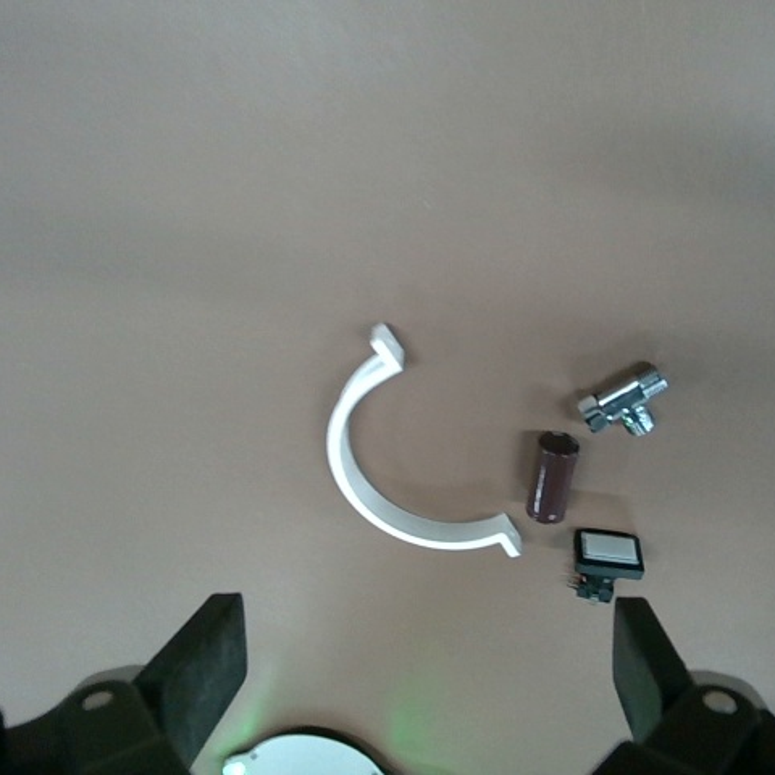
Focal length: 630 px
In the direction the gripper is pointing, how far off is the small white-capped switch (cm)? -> It's 29.0 centimeters.
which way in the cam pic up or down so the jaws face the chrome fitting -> Up from the camera's view.
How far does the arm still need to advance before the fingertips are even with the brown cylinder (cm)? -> That'd be 27.0 centimeters.
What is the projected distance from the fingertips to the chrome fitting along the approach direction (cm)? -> Close to 25.1 centimeters.
